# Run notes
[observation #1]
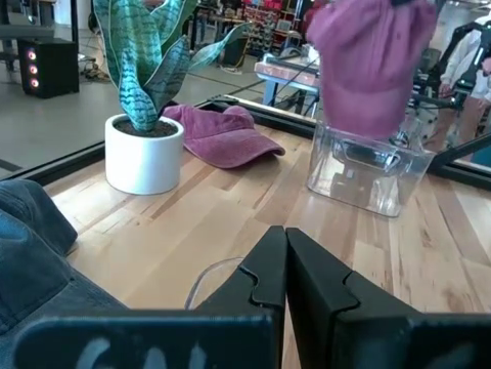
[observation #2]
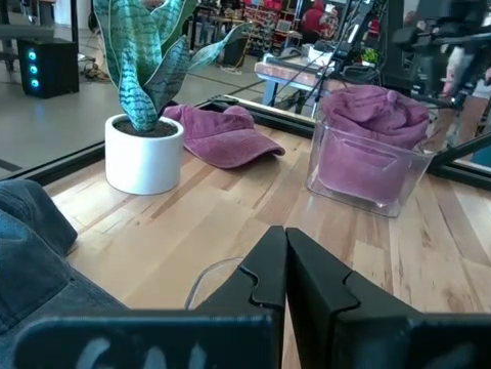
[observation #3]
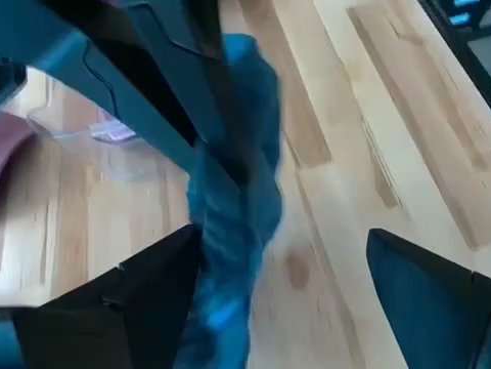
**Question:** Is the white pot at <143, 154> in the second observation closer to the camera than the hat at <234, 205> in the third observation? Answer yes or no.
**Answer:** no

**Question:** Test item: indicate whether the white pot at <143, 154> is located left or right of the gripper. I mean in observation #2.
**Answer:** left

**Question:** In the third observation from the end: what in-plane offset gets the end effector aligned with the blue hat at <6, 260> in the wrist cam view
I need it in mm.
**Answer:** left: 170 and down: 58

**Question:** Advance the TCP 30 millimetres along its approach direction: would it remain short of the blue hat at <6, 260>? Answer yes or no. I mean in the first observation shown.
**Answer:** yes

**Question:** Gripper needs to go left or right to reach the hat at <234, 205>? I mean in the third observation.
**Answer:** left

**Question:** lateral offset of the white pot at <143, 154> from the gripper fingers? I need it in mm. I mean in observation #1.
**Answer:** left: 150

